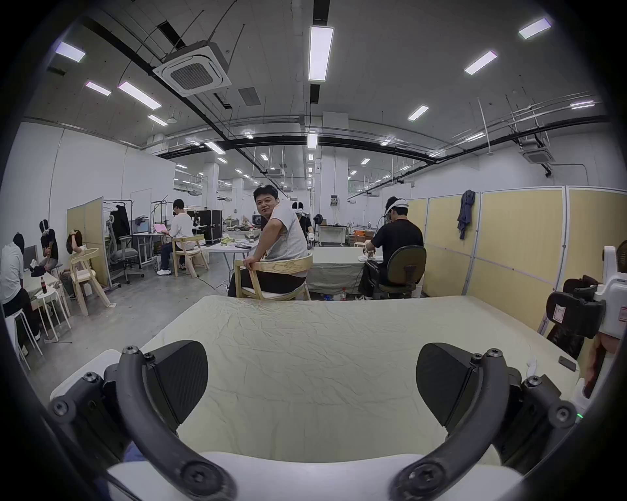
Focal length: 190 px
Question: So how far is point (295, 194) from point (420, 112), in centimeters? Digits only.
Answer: 603.3

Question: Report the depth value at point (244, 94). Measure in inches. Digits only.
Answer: 173.8

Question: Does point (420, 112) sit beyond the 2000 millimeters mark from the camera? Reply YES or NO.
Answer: YES

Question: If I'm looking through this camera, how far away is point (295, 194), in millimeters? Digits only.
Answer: 7696

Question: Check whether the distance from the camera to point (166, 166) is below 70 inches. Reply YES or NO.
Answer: NO

